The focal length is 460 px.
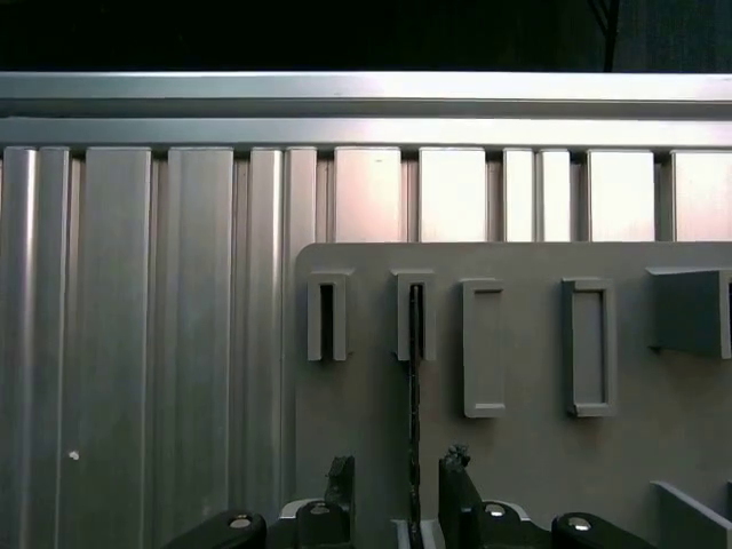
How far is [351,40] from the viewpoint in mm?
1036

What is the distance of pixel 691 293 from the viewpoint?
0.18 m

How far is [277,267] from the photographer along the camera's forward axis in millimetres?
212

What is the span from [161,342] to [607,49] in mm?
1128

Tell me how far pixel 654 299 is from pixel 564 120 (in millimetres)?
92

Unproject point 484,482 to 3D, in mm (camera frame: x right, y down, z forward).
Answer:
(54, 91, 203)

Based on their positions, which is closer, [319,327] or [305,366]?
[319,327]

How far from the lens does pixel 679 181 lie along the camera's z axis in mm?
212

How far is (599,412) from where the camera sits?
0.19 metres

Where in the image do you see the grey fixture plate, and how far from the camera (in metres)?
(525, 458), 0.203 metres

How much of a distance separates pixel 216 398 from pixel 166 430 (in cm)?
2.8

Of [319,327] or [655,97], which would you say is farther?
[655,97]

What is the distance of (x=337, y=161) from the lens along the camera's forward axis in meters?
0.21

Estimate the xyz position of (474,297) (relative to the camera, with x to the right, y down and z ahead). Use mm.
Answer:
(47, 7, 196)

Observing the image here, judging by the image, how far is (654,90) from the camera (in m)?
0.21

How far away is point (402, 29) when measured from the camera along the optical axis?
3.407ft

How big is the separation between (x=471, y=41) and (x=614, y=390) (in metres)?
1.05

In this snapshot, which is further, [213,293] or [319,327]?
[213,293]
